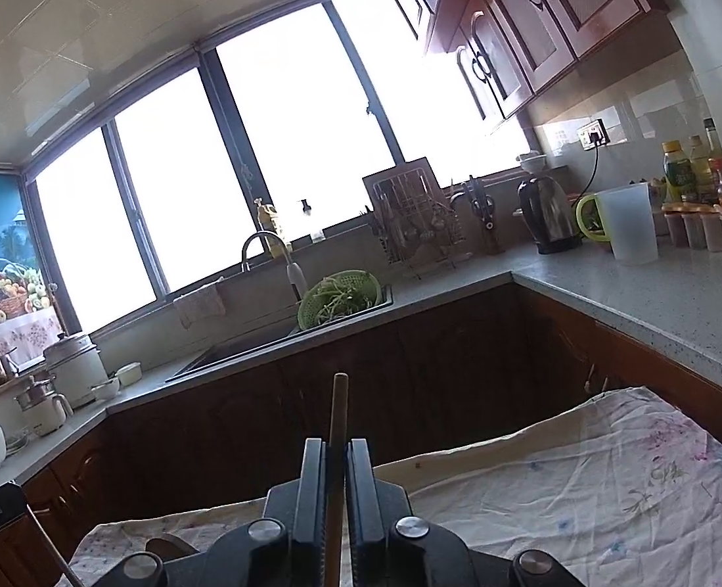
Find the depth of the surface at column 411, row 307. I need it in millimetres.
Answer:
1107 millimetres.
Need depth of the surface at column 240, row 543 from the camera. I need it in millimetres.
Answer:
64 millimetres.
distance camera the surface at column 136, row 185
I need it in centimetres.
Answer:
186.6 centimetres.
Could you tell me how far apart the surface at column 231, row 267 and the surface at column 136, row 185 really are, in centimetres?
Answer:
73.8 centimetres.
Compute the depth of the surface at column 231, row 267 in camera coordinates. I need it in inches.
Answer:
72.8 inches.
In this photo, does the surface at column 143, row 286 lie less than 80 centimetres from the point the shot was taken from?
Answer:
No.
